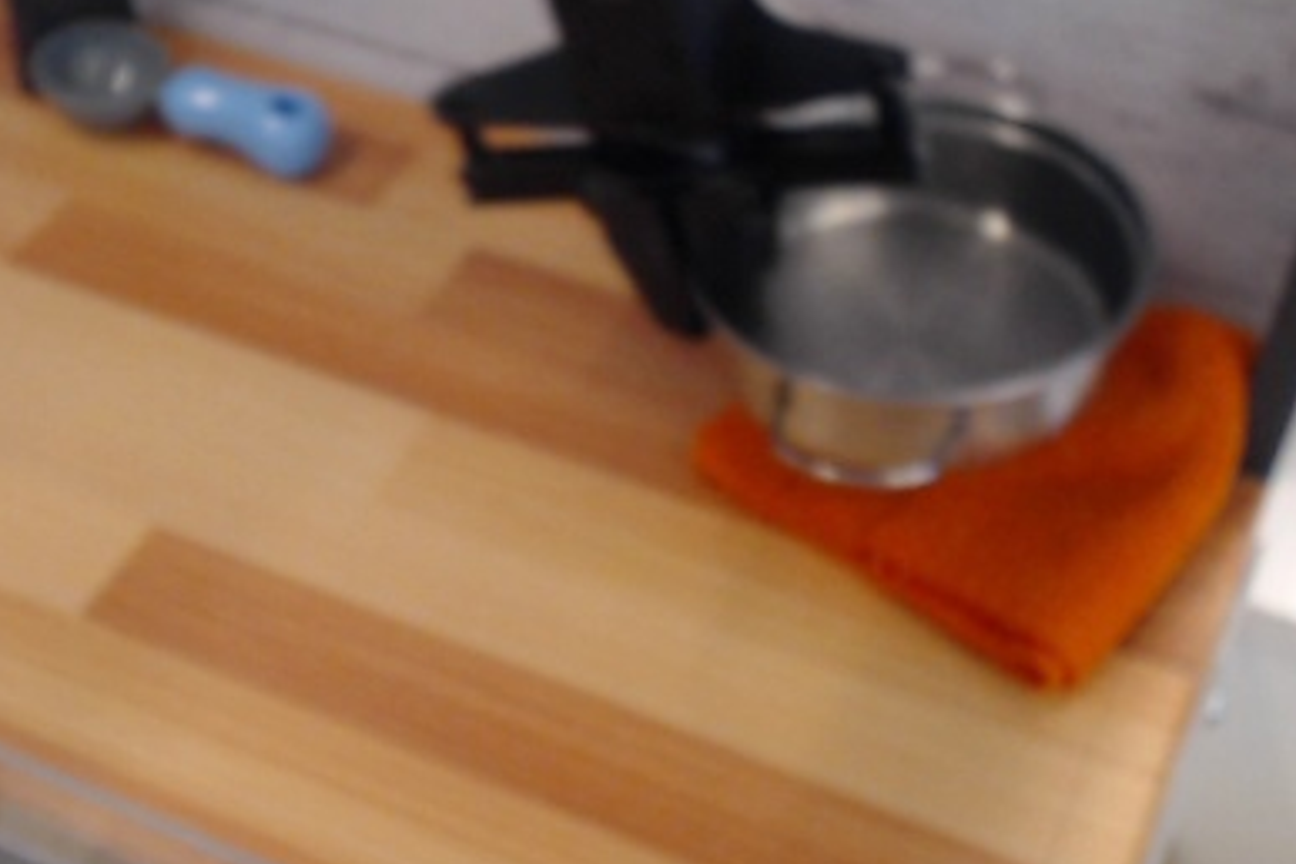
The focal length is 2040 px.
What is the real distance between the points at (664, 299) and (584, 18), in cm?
7.7
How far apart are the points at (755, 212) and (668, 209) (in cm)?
2.6
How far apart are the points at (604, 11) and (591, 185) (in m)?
0.046
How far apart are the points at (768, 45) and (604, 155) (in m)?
0.042
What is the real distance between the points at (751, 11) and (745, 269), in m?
0.055
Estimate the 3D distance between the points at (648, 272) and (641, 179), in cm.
2.4
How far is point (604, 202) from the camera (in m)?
0.436
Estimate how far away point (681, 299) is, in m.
0.456
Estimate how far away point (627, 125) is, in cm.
42.0
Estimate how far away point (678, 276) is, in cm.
45.4
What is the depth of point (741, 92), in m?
0.416
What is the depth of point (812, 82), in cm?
41.1
